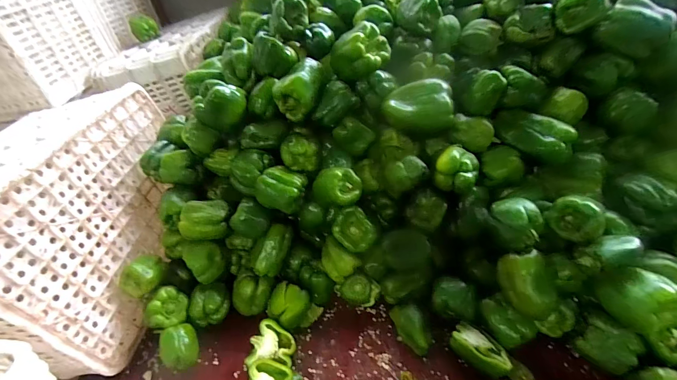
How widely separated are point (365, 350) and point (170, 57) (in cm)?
81.8

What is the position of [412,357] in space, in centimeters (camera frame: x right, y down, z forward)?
(12.1, 27.4, 53.7)

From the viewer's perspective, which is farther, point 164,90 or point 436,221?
point 164,90

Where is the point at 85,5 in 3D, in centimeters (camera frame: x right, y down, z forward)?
(-69.2, -50.5, 89.8)

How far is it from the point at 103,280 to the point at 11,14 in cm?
64.4

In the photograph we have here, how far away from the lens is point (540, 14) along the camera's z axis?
593mm

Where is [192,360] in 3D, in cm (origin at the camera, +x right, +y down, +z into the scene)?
(-23.8, 27.8, 53.6)

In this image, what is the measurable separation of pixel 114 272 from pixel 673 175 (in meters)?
0.96

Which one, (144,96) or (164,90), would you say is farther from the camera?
(164,90)

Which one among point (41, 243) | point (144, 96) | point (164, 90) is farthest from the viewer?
point (164, 90)

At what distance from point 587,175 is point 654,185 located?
0.288 ft

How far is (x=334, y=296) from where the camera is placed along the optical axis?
0.61m

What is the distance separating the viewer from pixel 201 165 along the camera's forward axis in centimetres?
64.5

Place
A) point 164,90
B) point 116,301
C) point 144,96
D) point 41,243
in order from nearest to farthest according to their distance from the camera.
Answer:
point 41,243
point 116,301
point 144,96
point 164,90

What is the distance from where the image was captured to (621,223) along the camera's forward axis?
51.9 cm

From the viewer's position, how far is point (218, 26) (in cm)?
98.1

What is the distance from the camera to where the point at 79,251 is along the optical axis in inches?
20.59

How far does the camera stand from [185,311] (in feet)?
1.89

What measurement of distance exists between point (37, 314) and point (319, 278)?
0.40m

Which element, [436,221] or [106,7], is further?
[106,7]

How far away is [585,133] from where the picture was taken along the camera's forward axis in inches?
24.34

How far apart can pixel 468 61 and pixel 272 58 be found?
0.37 m

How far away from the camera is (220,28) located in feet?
3.19
